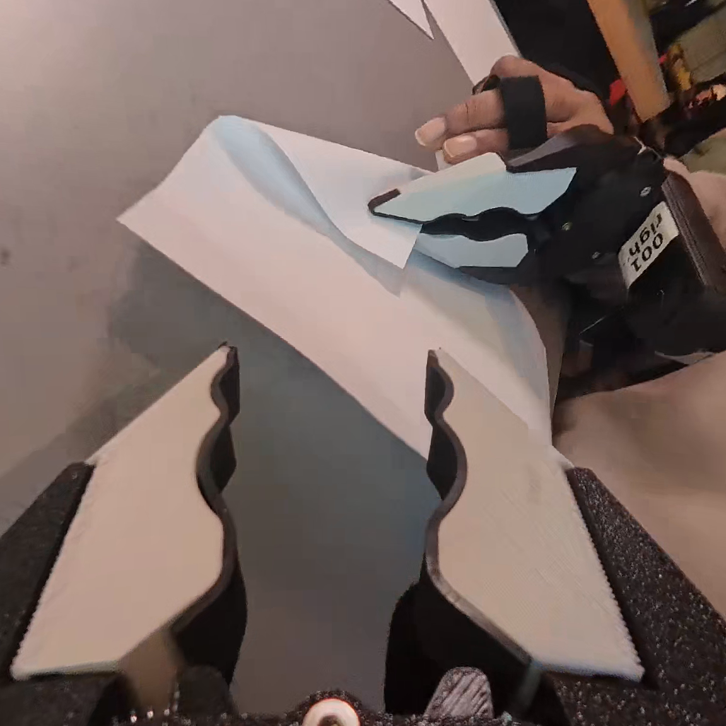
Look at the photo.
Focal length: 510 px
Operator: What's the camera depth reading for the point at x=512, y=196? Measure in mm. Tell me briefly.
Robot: Its depth is about 266 millimetres.
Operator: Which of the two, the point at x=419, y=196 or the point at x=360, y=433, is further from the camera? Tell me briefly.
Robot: The point at x=419, y=196 is the more distant one.
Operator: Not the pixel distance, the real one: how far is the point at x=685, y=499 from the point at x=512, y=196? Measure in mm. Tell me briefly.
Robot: I'd say 188 millimetres.
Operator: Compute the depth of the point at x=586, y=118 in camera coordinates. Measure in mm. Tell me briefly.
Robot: About 297 millimetres.
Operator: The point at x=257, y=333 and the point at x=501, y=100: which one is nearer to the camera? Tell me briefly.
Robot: I'd say the point at x=257, y=333.
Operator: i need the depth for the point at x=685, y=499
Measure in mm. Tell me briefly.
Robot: Maybe 280 millimetres.
